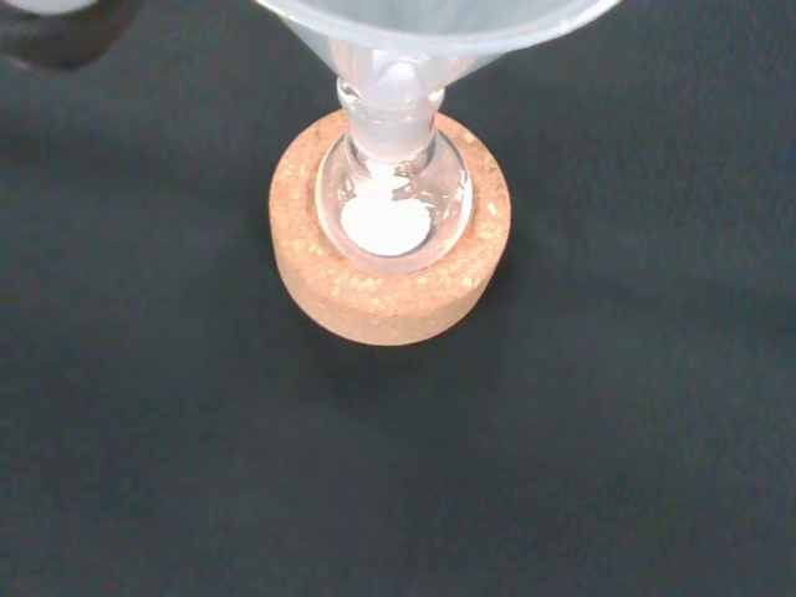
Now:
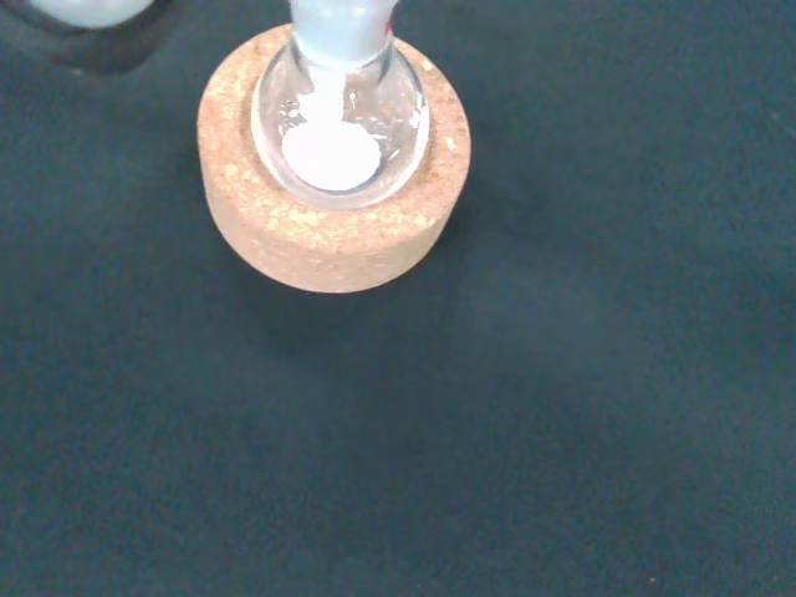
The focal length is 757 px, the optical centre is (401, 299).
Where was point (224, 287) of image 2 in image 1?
[294, 344]
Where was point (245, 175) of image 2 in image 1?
[311, 249]
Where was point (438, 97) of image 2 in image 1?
[480, 167]
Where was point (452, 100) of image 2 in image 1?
[492, 168]
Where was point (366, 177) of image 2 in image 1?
[417, 242]
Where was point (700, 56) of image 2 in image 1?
[732, 100]
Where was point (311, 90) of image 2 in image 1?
[368, 177]
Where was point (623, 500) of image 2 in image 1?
[664, 532]
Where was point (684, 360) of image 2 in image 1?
[720, 397]
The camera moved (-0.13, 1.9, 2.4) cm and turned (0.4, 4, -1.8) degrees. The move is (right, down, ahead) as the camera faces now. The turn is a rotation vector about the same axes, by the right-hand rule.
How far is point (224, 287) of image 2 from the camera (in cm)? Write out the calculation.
Match in image 1: (294, 344)
Lens distortion: small
Corrected for the turn = (294, 344) rotated by (-0.4, -4, 1.8) degrees = (238, 346)
Disparity in y = 346 - 287 = 59 px
Pixels from centre = 346 - 299 = 47 px
Depth = (focal length * move down - pixels from centre * move ahead) / disparity = (757 * 1.9 - 47 * 2.4) / 59 = (1438.3 - 112.8) / 59 = 1325.5 / 59 = 22.5 cm
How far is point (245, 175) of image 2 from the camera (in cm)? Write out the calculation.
Match in image 1: (311, 249)
Lens distortion: small
Corrected for the turn = (311, 249) rotated by (-0.4, -4, 1.8) degrees = (258, 250)
Disparity in y = 250 - 175 = 75 px
Pixels from centre = 250 - 299 = -49 px
Depth = (focal length * move down - pixels from centre * move ahead) / disparity = (757 * 1.9 - (-49) * 2.4) / 75 = (1438.3 - (-117.6)) / 75 = 1555.9 / 75 = 20.7 cm
